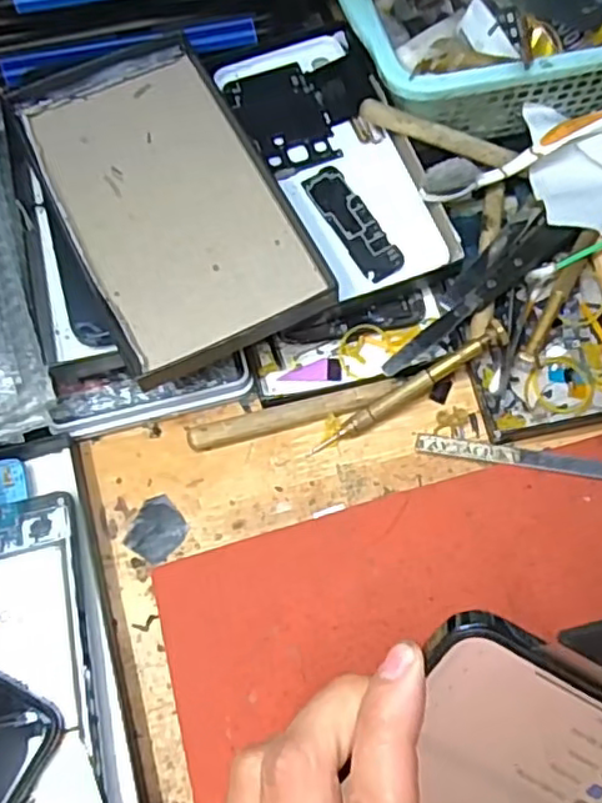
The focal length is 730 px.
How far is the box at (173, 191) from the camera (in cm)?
34.5
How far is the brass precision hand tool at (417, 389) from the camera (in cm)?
35.2
